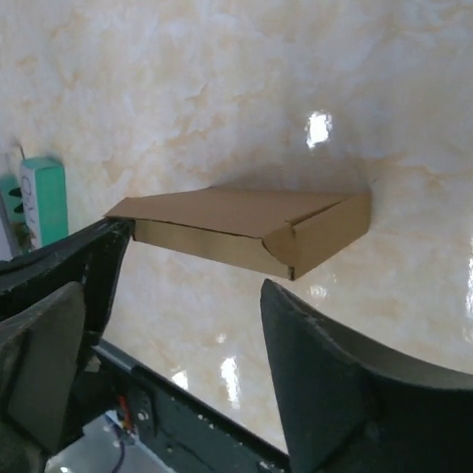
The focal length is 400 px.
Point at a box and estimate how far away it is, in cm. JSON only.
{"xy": [274, 232], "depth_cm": 18.0}
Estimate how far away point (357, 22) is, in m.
0.21
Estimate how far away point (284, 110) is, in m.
0.26
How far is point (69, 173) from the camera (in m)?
0.50
